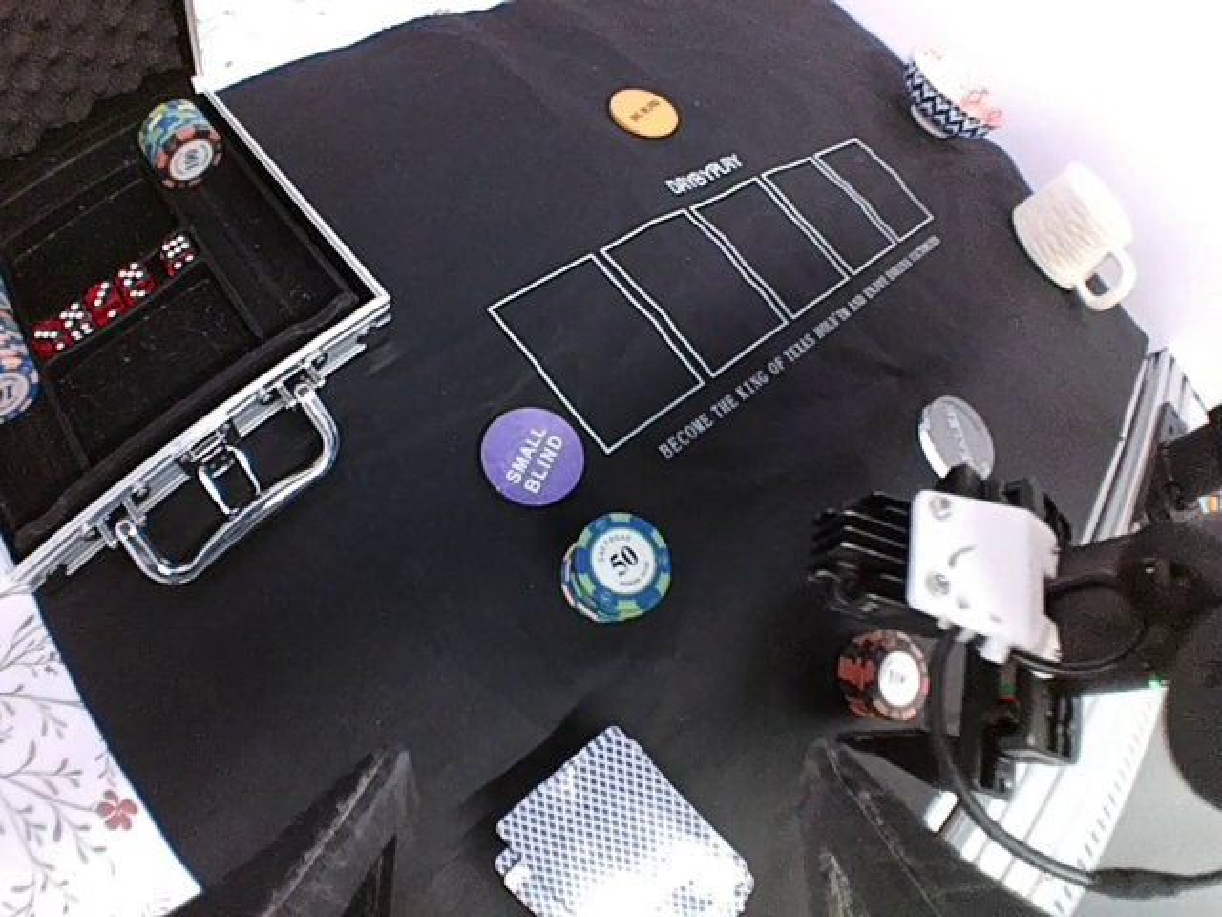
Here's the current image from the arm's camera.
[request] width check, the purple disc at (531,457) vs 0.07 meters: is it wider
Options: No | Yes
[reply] No
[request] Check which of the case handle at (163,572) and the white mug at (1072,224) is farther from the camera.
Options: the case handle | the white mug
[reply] the white mug
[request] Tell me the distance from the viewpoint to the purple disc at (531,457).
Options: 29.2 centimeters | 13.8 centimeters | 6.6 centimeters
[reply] 29.2 centimeters
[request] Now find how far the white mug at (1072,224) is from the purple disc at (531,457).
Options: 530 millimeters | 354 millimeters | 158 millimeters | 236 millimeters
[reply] 530 millimeters
